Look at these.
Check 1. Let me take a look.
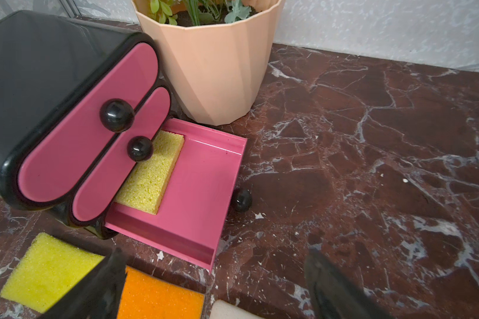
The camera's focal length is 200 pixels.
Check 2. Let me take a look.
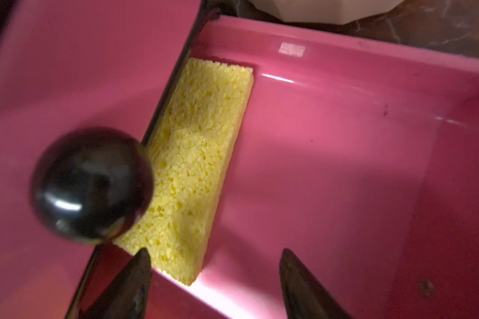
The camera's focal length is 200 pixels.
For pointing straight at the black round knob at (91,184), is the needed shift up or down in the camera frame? up
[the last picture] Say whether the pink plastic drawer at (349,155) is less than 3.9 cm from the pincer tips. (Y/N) N
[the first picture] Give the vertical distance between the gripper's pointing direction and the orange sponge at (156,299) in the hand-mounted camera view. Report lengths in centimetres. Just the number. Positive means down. 15.7
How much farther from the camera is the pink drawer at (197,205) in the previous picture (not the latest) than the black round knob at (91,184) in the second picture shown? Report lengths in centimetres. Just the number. 23.7
